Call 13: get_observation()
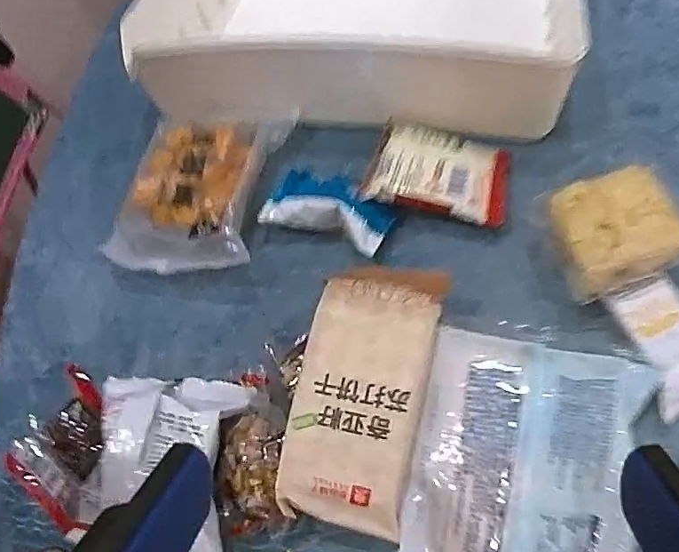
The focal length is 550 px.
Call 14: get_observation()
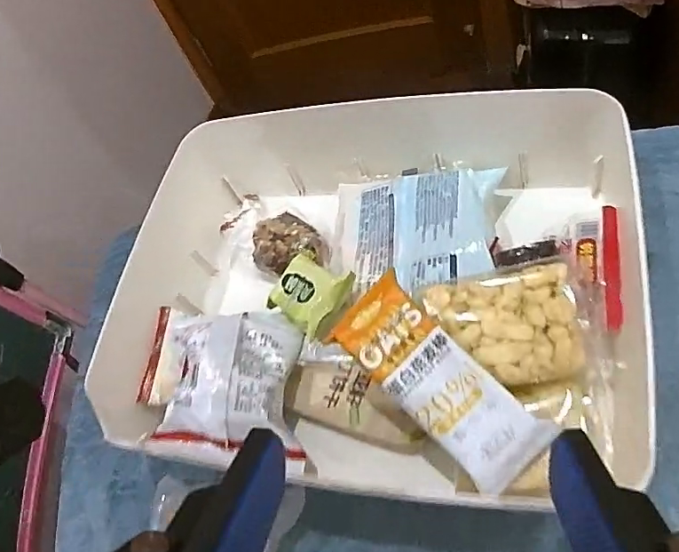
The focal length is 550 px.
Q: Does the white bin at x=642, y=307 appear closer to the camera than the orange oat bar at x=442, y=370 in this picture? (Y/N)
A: Y
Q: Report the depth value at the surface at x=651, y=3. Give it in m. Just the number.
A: 0.785
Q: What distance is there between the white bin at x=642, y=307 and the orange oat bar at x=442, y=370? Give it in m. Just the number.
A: 0.102
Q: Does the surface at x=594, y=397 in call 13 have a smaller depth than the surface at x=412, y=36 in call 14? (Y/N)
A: Y
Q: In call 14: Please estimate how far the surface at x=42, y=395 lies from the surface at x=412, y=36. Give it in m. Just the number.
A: 1.262
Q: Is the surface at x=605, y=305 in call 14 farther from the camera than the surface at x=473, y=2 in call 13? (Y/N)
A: N
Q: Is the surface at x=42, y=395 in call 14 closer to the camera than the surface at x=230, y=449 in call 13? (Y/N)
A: N
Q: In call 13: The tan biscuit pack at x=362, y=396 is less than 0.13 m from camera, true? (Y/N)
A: N
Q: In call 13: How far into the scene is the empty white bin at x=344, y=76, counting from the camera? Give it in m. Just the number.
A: 0.319
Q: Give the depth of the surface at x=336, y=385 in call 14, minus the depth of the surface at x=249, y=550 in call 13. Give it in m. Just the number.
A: 0.071
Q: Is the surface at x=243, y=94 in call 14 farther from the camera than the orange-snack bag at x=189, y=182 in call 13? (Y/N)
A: Y
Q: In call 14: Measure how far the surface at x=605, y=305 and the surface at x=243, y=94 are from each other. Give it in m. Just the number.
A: 1.565
